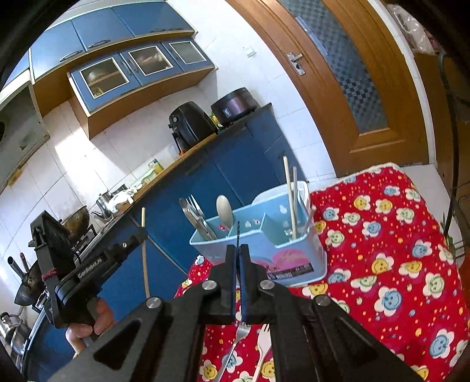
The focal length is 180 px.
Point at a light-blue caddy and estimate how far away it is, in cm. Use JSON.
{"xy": [264, 244], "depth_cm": 22.8}
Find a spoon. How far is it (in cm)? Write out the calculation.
Location: (225, 209)
Endpoints: (219, 195), (230, 229)
Size in pixels = √((230 − 219)² + (229 − 195)²) = 36 px
True size ≈ 6.1 cm
Distance from the camera = focal length × true size ÷ size in pixels = 180 × 6.1 ÷ 36 = 30.5 cm
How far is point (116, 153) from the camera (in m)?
0.972
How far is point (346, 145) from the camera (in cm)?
111.2
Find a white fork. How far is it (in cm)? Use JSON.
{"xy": [261, 344], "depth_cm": 19.7}
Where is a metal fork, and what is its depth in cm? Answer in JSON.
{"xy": [241, 333], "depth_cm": 23.7}
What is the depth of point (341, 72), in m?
0.779
